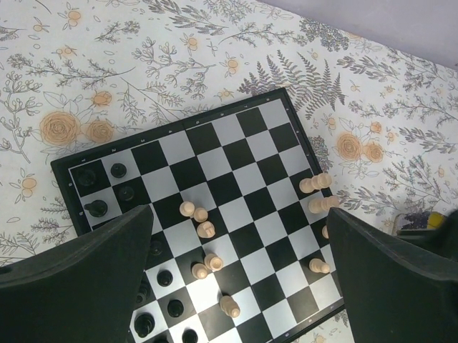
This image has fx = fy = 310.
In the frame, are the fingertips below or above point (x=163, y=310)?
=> above
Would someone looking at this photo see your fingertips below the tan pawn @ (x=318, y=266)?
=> no
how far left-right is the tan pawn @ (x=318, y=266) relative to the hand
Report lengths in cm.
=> right by 8.6cm
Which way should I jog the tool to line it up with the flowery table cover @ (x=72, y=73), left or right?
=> left
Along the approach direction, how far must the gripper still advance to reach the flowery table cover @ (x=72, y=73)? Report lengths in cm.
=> roughly 22.9cm
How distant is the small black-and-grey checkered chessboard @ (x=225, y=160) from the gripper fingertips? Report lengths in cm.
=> roughly 21.3cm
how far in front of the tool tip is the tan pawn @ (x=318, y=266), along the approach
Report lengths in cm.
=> roughly 6.6cm
